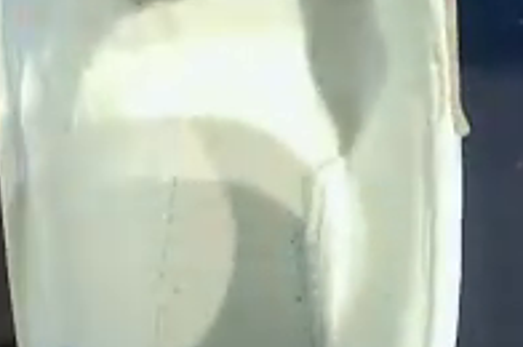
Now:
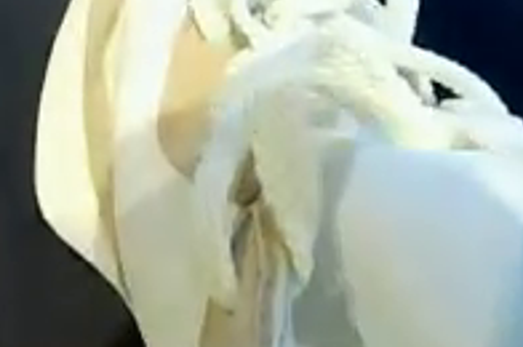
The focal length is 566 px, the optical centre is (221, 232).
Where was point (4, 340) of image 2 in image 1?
out of view
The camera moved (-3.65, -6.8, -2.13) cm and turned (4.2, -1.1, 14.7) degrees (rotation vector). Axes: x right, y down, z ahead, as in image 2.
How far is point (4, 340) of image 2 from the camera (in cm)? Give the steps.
In image 1: out of view, so can't triangulate
Estimated depth: about 20.9 cm
